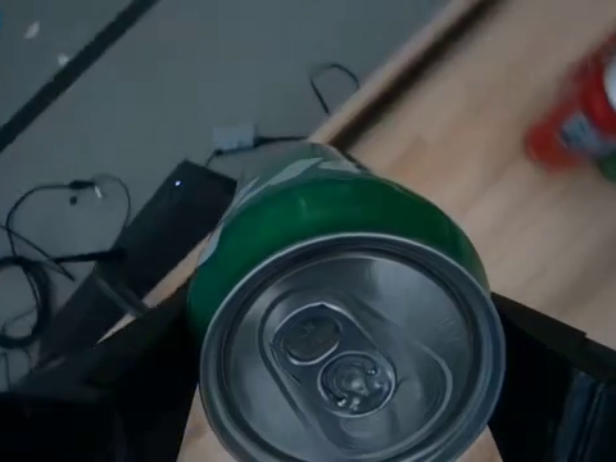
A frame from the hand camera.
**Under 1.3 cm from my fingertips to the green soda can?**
No

